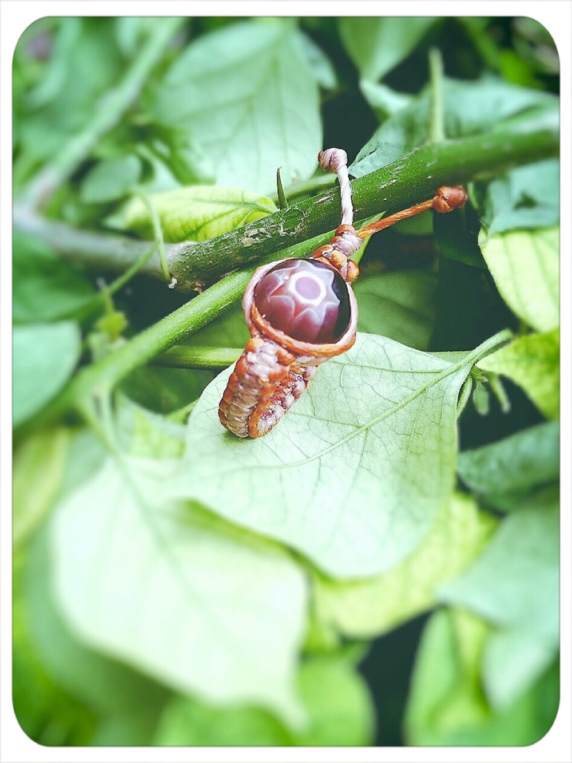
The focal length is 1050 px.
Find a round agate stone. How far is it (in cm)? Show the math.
Position in the image: (304, 300)
Edges: (260, 280), (349, 321)
Apparent size = √((349 − 260)² + (321 − 280)²) = 98 px
True size ≈ 1.3 cm
Depth = focal length × true size ÷ apparent size = 1050 × 1.3 ÷ 98 = 13.9 cm
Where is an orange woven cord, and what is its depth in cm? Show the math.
Position in the image: (436, 203)
Edges: (356, 234), (465, 192)
Apparent size = √((465 − 356)² + (234 − 192)²) = 117 px
True size ≈ 1.7 cm
Depth = focal length × true size ÷ apparent size = 1050 × 1.7 ÷ 117 = 15.3 cm
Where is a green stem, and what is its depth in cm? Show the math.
Position in the image: (320, 210)
Edges: (15, 226), (556, 142)
Apparent size = √((556 − 15)² + (226 − 142)²) = 547 px
True size ≈ 7.7 cm
Depth = focal length × true size ÷ apparent size = 1050 × 7.7 ÷ 547 = 14.8 cm
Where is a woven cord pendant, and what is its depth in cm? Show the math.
Position in the image: (303, 313)
Edges: (230, 430), (440, 188)
Apparent size = √((440 − 230)² + (430 − 188)²) = 320 px
True size ≈ 4.2 cm
Depth = focal length × true size ÷ apparent size = 1050 × 4.2 ÷ 320 = 13.8 cm
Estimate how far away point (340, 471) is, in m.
0.14
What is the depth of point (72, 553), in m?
0.14
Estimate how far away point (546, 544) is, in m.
0.15
